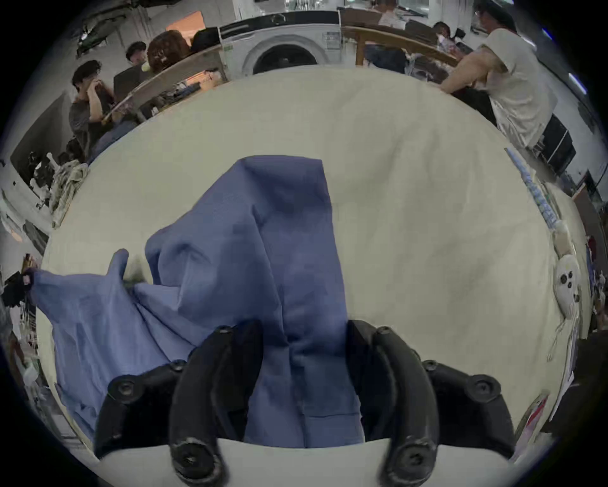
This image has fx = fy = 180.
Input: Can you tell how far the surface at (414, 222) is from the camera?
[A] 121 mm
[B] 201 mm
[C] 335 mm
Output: [A]
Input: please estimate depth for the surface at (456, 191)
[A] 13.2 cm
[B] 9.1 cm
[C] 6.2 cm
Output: [A]
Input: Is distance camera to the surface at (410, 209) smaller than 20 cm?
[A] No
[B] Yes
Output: [B]
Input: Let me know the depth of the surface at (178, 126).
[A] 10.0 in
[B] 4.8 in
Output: [A]
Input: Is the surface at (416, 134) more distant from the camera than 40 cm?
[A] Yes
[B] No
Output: [B]
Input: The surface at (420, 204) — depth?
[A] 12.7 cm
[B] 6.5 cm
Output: [A]
